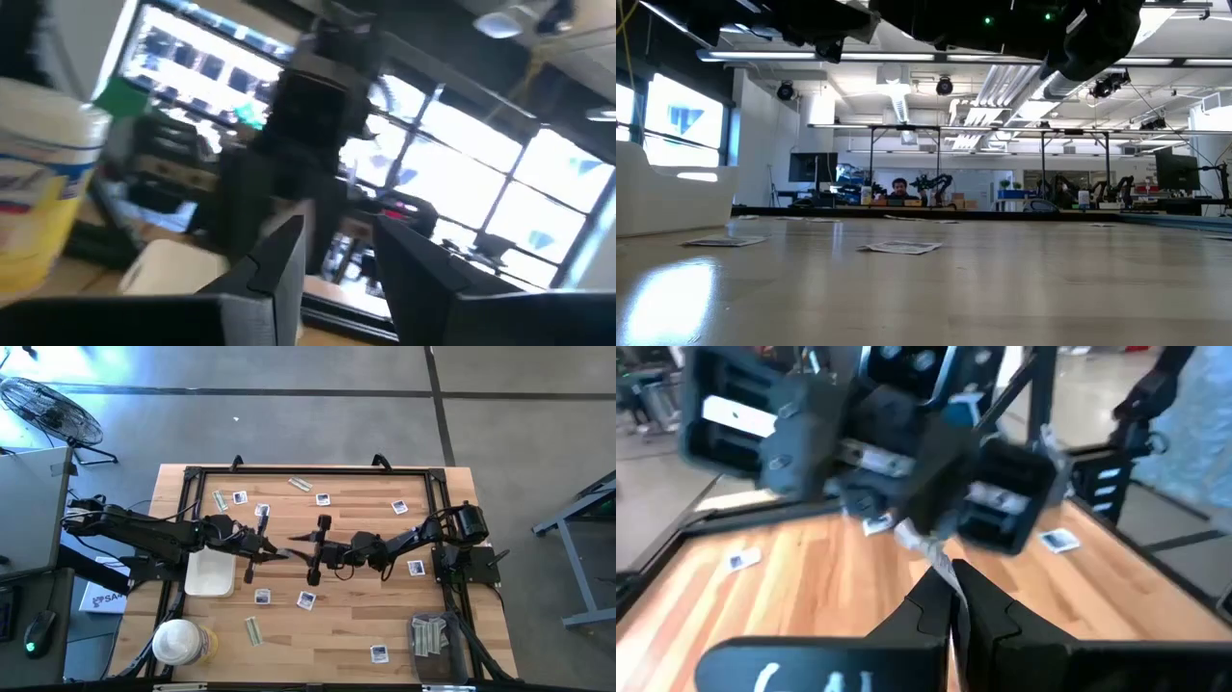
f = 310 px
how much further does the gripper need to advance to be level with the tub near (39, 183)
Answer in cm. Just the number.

18.9

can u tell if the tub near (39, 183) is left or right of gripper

left

